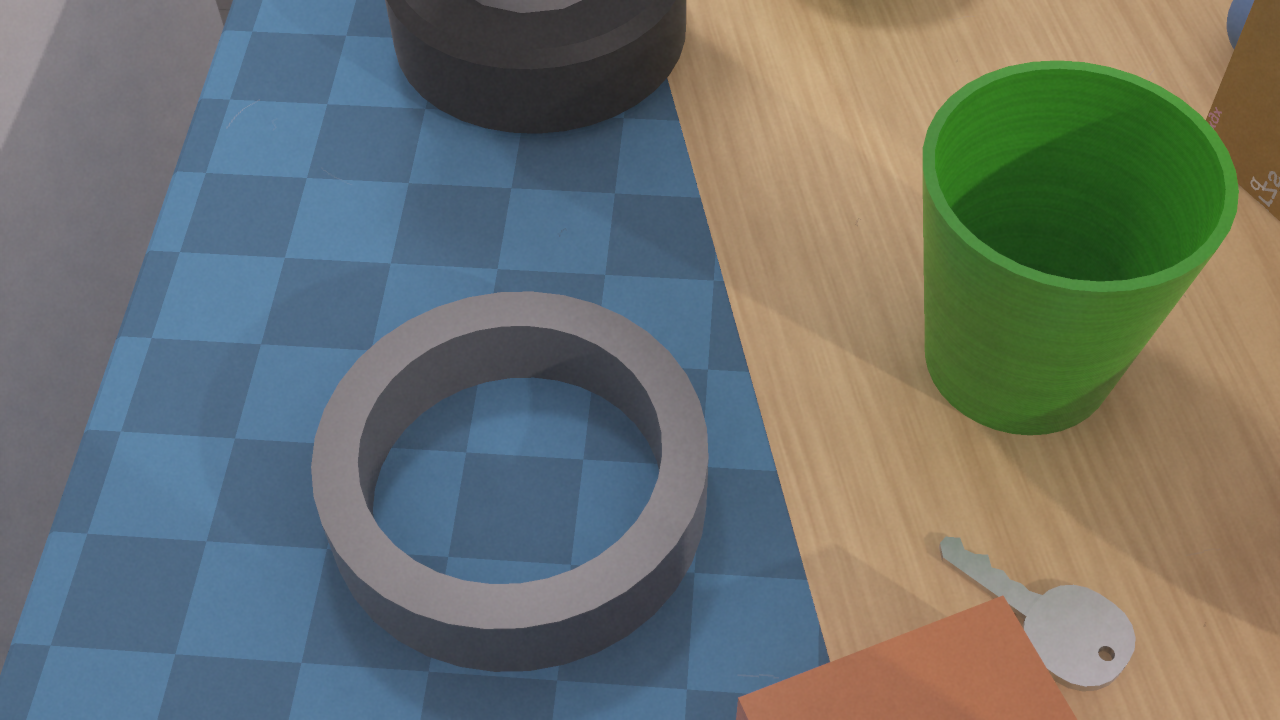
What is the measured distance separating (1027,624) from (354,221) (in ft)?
0.74

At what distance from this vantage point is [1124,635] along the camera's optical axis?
37.2 centimetres

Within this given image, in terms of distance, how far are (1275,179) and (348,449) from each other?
0.28 meters

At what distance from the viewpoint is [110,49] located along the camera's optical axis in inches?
25.18

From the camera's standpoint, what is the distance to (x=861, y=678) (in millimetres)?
343

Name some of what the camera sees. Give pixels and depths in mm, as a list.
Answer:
- cup [1066, 212]: 412 mm
- key [1056, 621]: 374 mm

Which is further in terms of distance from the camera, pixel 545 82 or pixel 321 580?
pixel 545 82

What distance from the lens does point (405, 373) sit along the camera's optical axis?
398mm

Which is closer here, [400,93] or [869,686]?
[869,686]

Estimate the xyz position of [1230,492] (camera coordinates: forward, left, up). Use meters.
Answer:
(0.398, -0.154, -0.035)

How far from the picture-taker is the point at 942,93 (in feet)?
1.59

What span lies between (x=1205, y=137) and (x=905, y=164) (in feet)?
0.37

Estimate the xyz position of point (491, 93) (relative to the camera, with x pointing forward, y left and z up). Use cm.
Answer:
(45.9, 4.5, 8.0)

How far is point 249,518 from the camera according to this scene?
398 mm

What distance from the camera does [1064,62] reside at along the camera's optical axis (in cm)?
38.2

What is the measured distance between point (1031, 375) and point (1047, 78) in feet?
0.25

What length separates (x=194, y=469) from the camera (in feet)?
1.33

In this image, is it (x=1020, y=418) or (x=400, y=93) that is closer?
(x=1020, y=418)
